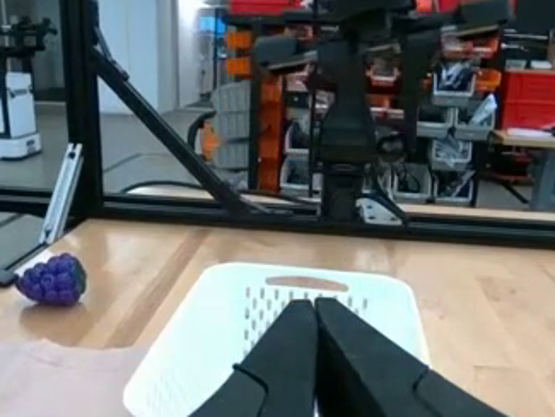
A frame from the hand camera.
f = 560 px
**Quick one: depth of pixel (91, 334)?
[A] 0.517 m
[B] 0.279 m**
A

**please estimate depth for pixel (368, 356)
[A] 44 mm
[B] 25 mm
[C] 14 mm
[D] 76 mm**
D

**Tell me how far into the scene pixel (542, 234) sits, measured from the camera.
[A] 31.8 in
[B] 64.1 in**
A

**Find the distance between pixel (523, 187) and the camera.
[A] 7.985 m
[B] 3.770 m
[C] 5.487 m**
B

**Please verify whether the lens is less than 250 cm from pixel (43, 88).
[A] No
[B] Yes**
A

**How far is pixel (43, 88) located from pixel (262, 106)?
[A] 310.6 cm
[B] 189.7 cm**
A

